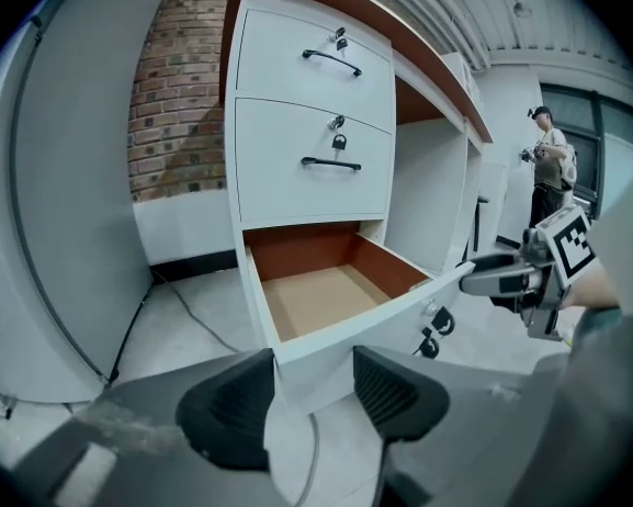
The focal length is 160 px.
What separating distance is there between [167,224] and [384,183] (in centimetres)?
75.1

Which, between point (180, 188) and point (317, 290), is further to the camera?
point (180, 188)

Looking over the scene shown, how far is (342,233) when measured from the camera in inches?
15.87

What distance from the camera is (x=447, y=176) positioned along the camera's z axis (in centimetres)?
59.5

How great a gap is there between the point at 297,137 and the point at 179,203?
0.593 m

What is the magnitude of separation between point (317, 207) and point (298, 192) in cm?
4.1

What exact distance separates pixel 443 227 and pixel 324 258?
0.632 metres

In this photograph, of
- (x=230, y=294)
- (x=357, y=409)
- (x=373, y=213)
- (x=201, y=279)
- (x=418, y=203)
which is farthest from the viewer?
(x=418, y=203)

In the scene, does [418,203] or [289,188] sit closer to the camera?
[289,188]

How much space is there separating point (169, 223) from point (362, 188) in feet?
2.287

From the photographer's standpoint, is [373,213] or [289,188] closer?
[289,188]

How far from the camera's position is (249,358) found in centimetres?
7.2

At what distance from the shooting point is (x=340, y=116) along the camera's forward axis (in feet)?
0.694

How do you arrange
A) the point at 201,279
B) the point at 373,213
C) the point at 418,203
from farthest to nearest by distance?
the point at 418,203, the point at 201,279, the point at 373,213

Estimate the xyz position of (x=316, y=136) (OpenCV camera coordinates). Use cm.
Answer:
(0.1, -18.1, 22.9)

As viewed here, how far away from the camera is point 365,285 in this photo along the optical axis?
31.5 centimetres

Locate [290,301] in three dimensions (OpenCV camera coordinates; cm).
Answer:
(-4.1, 7.5, 25.0)

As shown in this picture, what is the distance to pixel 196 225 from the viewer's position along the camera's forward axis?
22.66 inches

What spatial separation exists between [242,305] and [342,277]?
1.059ft

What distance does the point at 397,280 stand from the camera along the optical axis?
0.252 meters

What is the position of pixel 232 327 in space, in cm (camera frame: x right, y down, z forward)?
(-22.1, 19.3, 37.9)

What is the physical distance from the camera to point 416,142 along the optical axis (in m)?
0.680

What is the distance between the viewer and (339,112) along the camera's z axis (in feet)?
0.758
